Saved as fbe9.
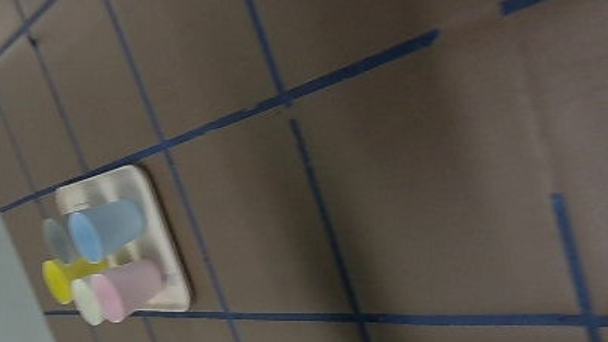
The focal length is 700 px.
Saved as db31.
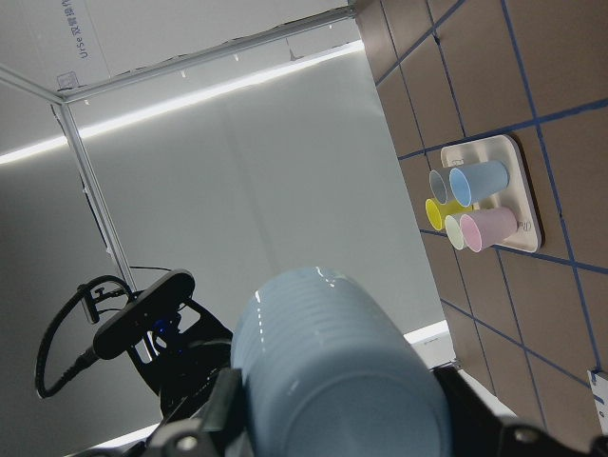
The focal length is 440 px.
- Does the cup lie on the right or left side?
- Right
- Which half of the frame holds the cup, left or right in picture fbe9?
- Left
